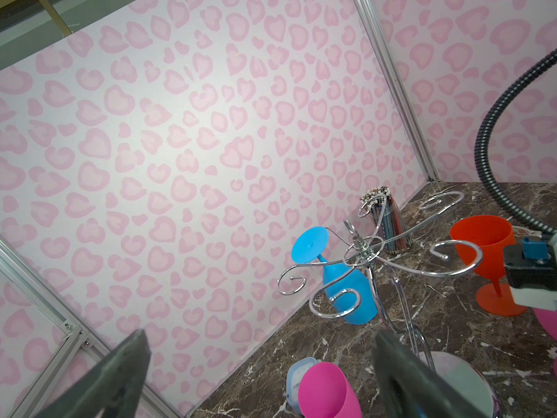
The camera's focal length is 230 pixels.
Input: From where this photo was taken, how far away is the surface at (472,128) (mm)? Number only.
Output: 801
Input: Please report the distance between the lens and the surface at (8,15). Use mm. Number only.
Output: 1379
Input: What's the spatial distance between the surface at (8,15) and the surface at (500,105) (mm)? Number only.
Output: 2535
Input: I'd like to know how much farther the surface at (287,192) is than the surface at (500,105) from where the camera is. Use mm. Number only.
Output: 538
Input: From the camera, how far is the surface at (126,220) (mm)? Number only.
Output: 596
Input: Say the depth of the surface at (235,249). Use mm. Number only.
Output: 719
